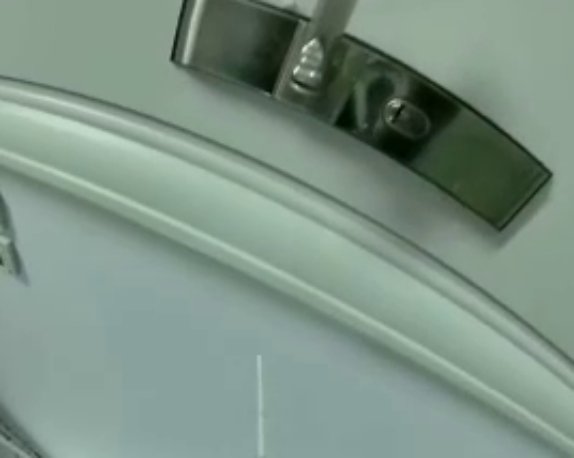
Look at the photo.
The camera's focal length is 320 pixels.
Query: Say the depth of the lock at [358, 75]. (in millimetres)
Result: 259 mm.
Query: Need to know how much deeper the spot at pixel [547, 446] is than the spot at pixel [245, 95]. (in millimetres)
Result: It's 77 mm farther away.
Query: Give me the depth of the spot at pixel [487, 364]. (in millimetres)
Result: 341 mm, roughly.
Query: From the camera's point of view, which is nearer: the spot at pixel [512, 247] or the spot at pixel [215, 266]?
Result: The spot at pixel [512, 247] is in front.
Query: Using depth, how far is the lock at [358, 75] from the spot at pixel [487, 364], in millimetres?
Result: Roughly 341 mm in a straight line.
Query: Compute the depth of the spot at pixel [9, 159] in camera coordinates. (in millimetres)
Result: 359 mm.
